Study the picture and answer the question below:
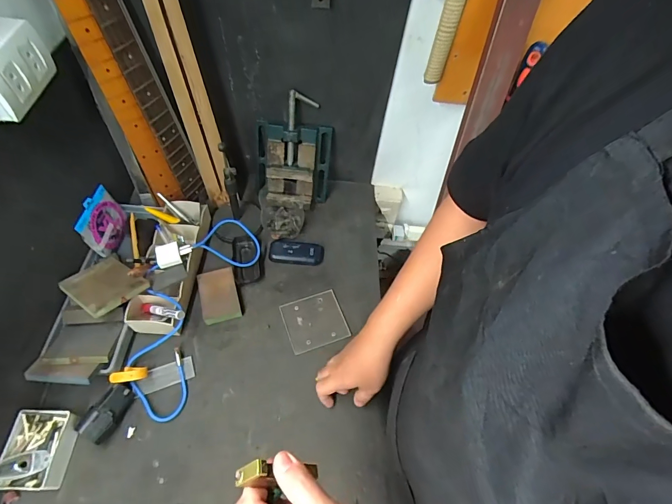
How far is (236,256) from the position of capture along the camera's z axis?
78.7cm

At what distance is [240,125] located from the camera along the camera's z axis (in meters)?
0.77

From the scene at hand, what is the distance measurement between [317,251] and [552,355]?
58.6cm

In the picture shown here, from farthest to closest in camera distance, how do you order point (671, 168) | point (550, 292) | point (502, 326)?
1. point (502, 326)
2. point (550, 292)
3. point (671, 168)

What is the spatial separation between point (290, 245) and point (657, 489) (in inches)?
26.31

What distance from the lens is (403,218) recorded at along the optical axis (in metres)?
0.99

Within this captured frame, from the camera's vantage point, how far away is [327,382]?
0.59 metres

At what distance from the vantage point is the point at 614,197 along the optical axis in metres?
0.20

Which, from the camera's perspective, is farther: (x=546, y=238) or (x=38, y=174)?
(x=38, y=174)

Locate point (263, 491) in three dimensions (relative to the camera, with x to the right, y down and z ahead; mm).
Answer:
(-66, 215, 334)

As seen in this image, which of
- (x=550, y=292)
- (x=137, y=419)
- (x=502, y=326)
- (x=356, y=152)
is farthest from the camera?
(x=356, y=152)

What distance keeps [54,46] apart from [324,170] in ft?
1.74

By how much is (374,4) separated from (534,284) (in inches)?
24.07

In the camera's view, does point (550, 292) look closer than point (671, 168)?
No

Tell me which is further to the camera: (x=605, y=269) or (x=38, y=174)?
(x=38, y=174)

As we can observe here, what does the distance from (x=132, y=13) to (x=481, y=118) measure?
1.966ft

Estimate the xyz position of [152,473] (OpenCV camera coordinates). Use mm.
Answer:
(-283, 341, 564)

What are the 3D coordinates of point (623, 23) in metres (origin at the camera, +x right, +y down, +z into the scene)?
(0.165, -0.132, 0.218)

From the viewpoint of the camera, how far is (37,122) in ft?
1.72

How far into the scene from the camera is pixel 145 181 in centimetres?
77.3

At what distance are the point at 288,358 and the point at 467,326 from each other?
455 mm

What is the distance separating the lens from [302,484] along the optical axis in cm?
31.4

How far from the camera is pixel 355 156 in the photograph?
87.0 centimetres
